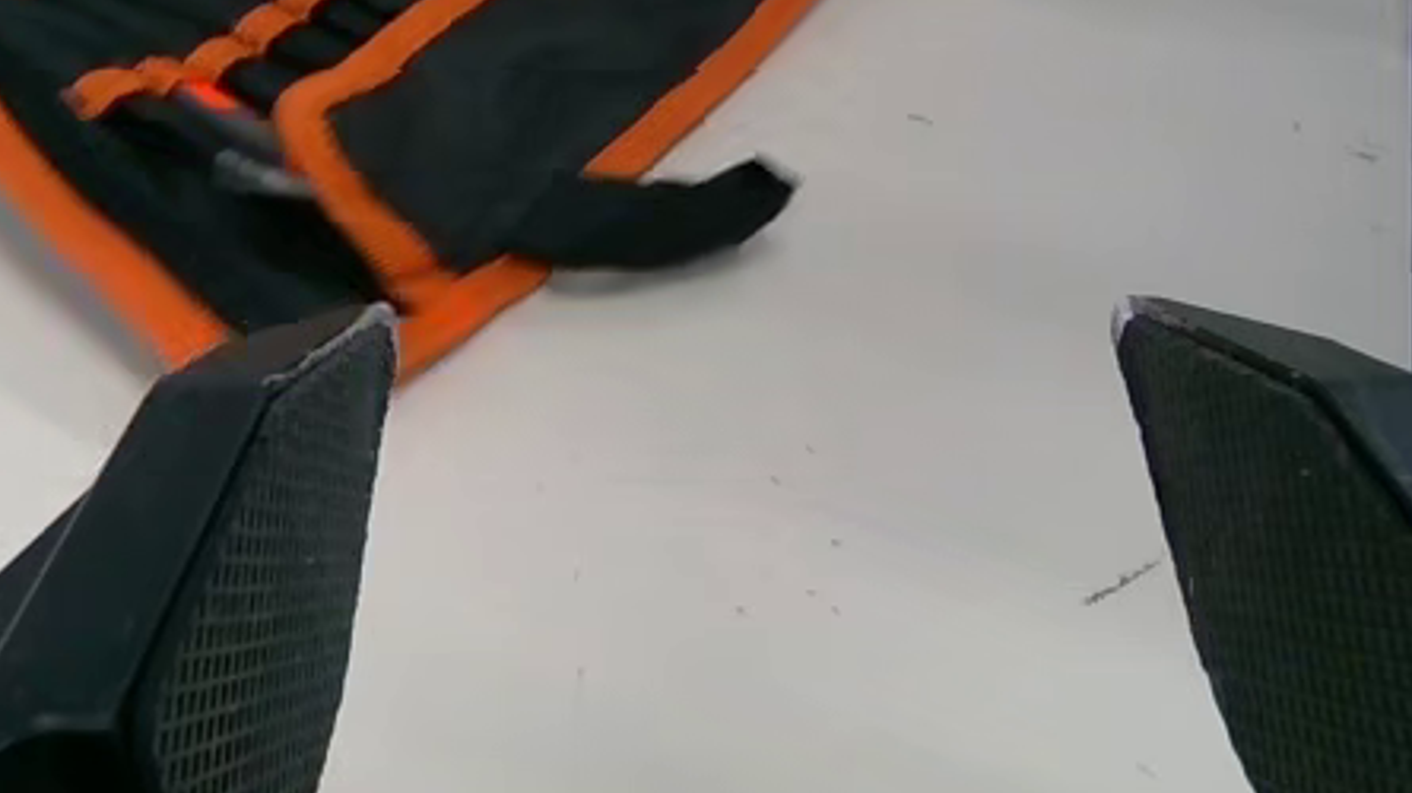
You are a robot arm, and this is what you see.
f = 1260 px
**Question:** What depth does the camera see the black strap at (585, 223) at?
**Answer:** The black strap at (585, 223) appears at a camera distance of 23.3 centimeters.

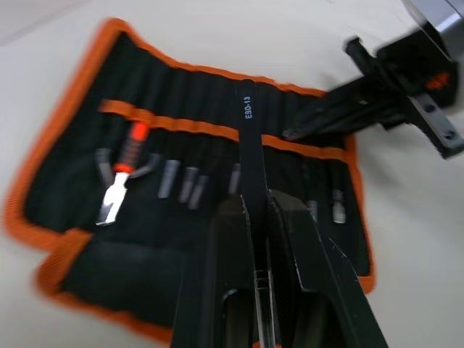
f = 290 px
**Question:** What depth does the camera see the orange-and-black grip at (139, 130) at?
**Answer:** The orange-and-black grip at (139, 130) appears at a camera distance of 19.1 centimeters.

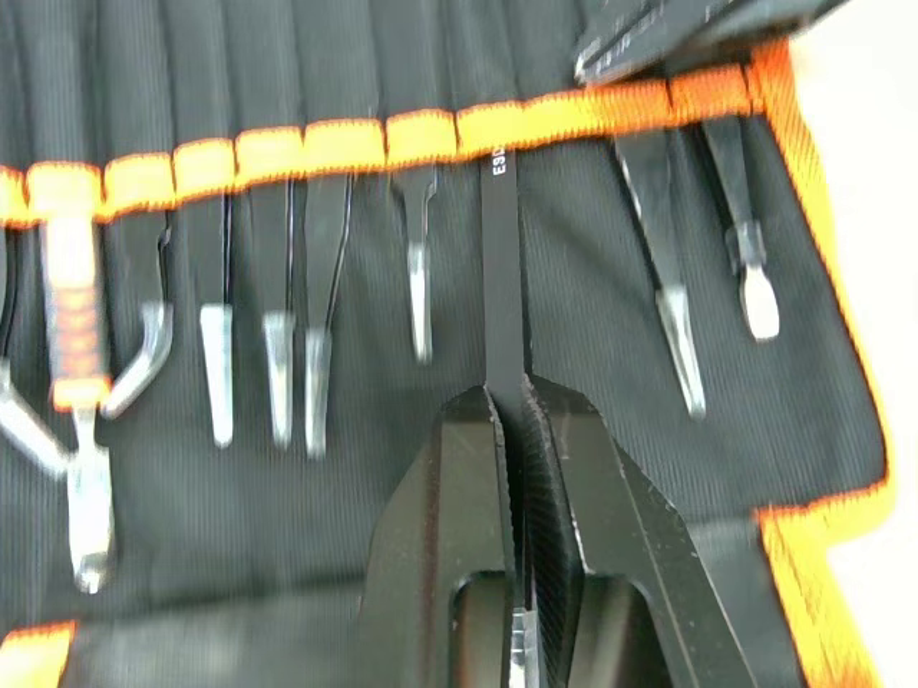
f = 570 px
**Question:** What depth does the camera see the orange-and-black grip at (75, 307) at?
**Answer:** The orange-and-black grip at (75, 307) appears at a camera distance of 11.6 centimeters.

